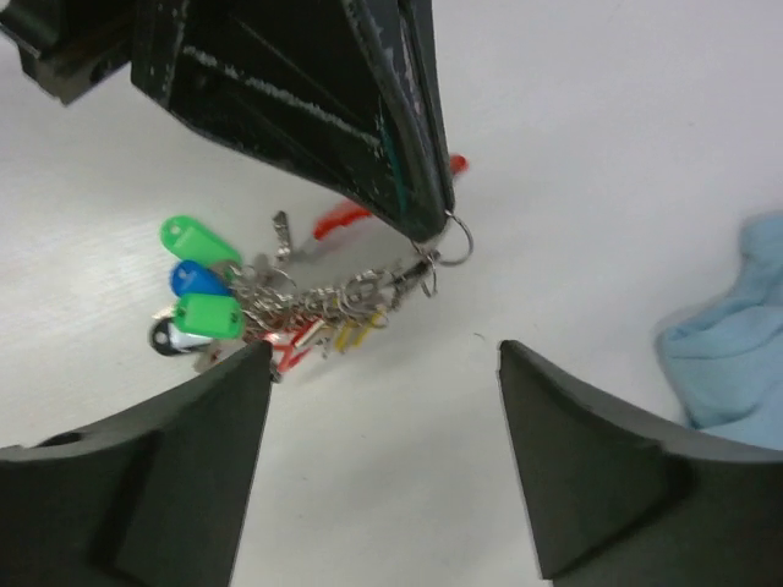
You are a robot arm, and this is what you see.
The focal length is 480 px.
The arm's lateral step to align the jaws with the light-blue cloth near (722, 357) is 8.2 inches right.
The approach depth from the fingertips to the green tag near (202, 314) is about 2.6 inches.
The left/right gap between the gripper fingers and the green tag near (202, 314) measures 3.7 inches left.
